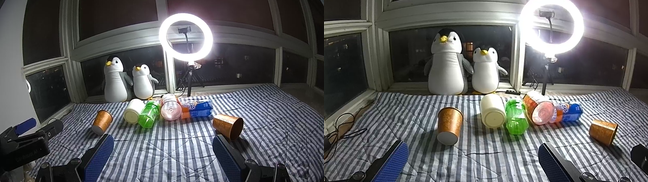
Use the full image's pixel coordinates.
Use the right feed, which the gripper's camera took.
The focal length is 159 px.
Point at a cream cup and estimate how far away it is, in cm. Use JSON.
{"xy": [492, 110], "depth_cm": 44.6}
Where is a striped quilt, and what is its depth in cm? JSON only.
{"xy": [472, 176], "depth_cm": 30.2}
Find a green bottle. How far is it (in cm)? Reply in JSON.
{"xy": [515, 116], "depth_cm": 42.3}
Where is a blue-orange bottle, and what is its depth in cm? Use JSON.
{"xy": [566, 112], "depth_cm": 45.4}
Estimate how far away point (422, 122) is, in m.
0.492
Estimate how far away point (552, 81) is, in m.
0.823
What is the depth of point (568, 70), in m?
0.793
